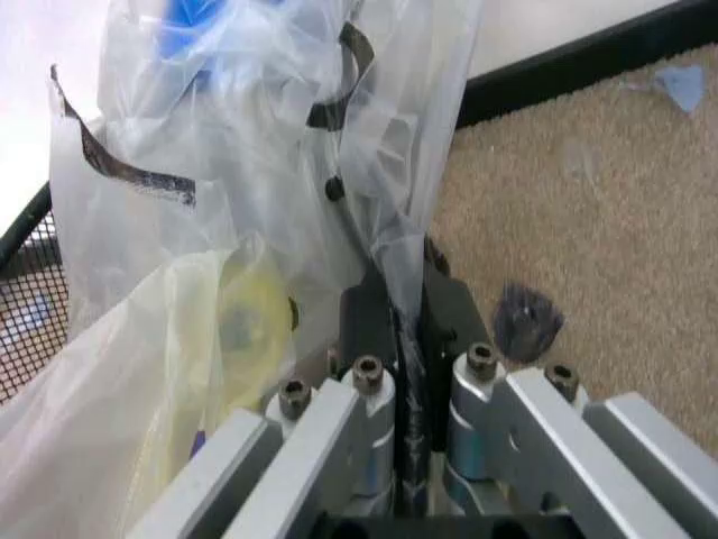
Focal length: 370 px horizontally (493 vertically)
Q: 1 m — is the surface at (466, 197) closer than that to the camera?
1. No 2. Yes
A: 2
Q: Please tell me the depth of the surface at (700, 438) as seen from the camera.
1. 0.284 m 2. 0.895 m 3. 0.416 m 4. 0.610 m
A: 1
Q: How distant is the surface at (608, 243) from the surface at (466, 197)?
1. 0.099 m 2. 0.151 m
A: 2
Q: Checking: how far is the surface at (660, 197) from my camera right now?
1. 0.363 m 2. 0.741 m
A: 1
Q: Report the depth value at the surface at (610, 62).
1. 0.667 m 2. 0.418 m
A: 2
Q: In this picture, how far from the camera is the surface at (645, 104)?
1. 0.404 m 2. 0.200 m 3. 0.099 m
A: 1
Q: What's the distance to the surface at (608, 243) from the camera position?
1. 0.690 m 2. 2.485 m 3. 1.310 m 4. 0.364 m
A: 4
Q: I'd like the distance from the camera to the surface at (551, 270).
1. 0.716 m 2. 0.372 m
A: 2
